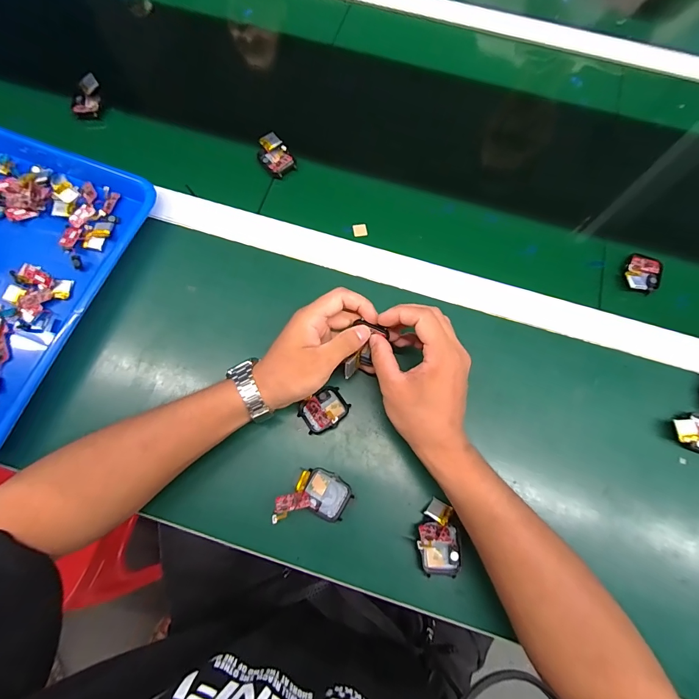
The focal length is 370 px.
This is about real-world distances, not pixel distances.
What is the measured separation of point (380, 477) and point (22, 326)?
40.3 cm

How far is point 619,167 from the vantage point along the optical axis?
854 millimetres

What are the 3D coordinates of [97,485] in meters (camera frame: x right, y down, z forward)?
(-0.197, 0.106, 0.287)

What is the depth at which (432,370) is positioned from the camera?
0.291 meters

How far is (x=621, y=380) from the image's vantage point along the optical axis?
1.283 ft

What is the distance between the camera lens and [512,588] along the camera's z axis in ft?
0.934

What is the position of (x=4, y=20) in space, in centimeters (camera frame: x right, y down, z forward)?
(-95.7, -91.3, 102.0)

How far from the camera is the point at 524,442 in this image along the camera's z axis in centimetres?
37.0

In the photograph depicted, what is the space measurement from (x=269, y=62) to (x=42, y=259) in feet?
3.252

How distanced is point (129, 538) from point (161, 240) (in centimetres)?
57.9

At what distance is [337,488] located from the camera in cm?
35.3

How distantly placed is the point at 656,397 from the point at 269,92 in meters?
1.255

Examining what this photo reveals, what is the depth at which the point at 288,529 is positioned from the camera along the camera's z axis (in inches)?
13.59

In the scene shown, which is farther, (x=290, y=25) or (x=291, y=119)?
(x=291, y=119)

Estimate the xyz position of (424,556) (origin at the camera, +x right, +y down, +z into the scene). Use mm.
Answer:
(69, 188, 335)

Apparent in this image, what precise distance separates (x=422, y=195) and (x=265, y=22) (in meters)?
0.925

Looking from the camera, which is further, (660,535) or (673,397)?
(673,397)

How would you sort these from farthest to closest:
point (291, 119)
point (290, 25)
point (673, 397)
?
point (291, 119), point (290, 25), point (673, 397)

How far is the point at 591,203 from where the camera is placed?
3.032ft

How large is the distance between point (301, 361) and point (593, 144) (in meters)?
0.976

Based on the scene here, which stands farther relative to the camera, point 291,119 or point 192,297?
point 291,119

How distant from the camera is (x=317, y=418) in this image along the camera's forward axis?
362mm

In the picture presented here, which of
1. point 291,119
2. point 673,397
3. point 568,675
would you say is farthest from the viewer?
point 291,119
